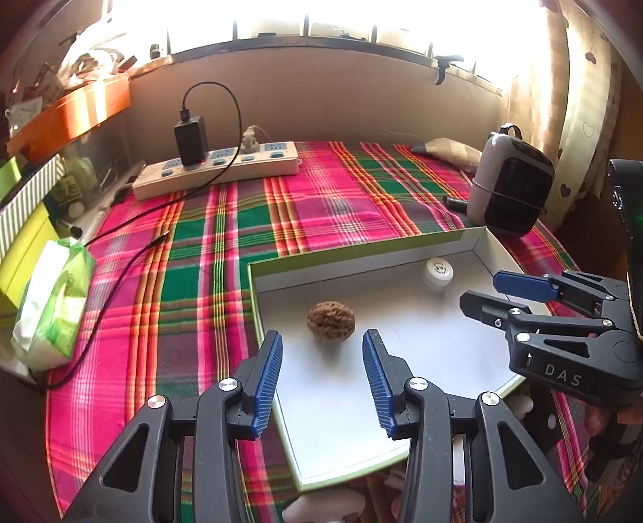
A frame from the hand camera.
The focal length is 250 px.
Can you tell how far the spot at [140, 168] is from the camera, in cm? ~37.0 cm
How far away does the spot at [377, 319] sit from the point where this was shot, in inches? ~7.3 in
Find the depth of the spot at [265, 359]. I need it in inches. ~3.6 in
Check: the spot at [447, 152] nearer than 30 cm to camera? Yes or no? no
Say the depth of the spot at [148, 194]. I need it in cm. ~28.3 cm
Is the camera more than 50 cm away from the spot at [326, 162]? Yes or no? no
